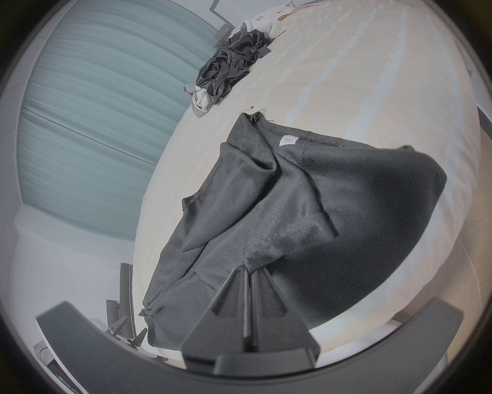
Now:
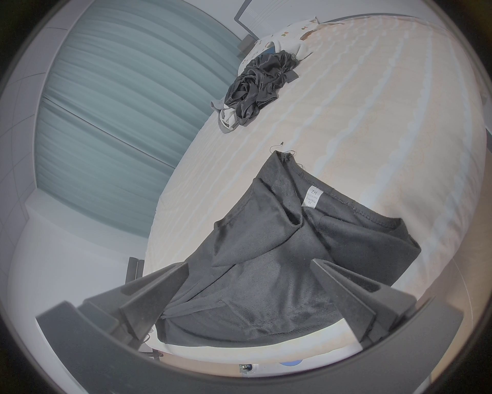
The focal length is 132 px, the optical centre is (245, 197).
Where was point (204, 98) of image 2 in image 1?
[181, 90]
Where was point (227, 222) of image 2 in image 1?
[196, 198]
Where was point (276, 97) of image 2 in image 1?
[248, 71]
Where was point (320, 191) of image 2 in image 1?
[295, 138]
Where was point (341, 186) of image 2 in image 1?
[319, 128]
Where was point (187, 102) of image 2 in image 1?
[164, 96]
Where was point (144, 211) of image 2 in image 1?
[129, 214]
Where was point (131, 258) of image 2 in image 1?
[122, 264]
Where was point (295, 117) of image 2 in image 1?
[265, 82]
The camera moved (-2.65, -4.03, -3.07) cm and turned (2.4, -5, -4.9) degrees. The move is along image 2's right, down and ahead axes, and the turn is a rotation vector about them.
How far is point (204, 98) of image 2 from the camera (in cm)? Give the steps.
Same point in image 1: (181, 90)
Lens distortion: too large to triangulate
Depth by eye ≈ 121.8 cm
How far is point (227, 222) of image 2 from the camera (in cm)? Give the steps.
Same point in image 1: (196, 198)
Lens distortion: small
With the camera's turn undone = (196, 198) rotated by (-2.4, 5, 4.9) degrees = (209, 200)
Shift in y = 200 − 222 = -22 px
Pixels from centre = 200 − 197 = 3 px
Depth = (focal length × move down − pixels from centre × move ahead) ÷ shift = (132 × (-4.03) − 3 × (-3.07)) ÷ (-22) = (-531.96 − (-9.21)) ÷ (-22) = -522.75 ÷ (-22) = 23.8 cm
